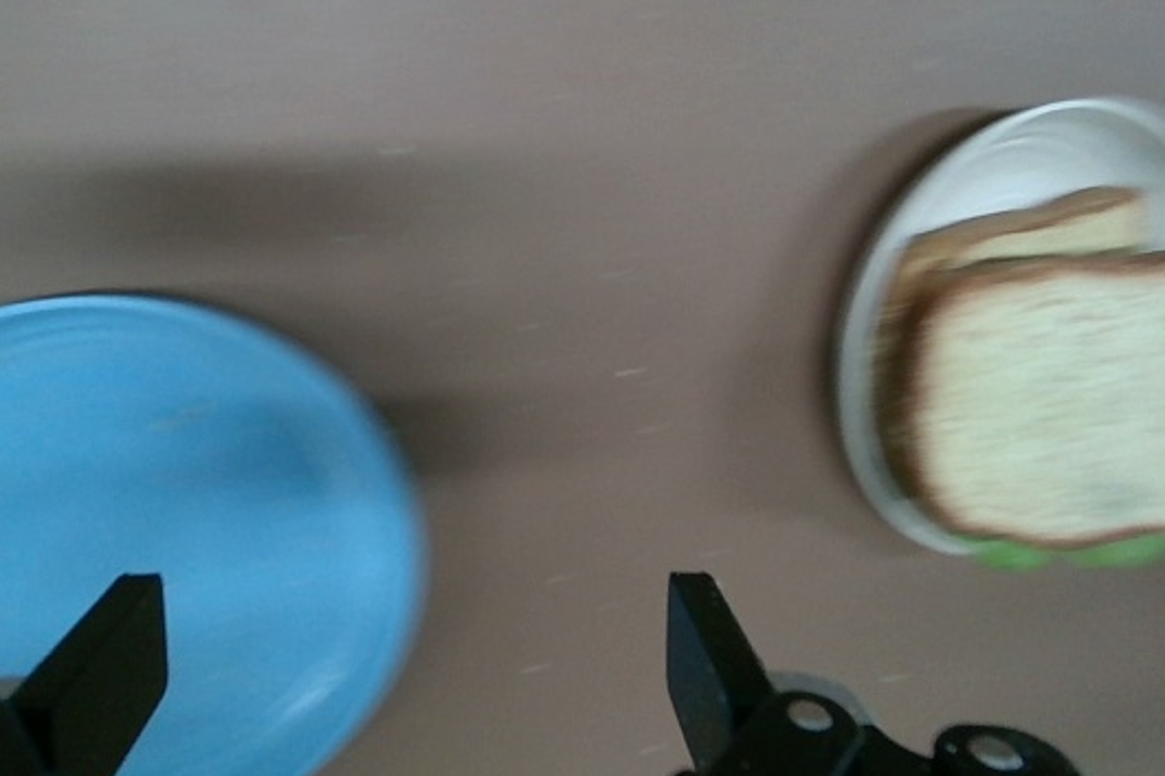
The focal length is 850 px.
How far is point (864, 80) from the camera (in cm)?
33.6
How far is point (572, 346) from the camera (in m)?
0.326
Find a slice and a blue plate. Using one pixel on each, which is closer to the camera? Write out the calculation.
Slice: at (1034, 403), depth ≈ 36.2 cm
Blue plate: at (34, 451), depth ≈ 27.3 cm
Comparison: 27.3 < 36.2
Closer: blue plate
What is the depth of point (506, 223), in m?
0.309
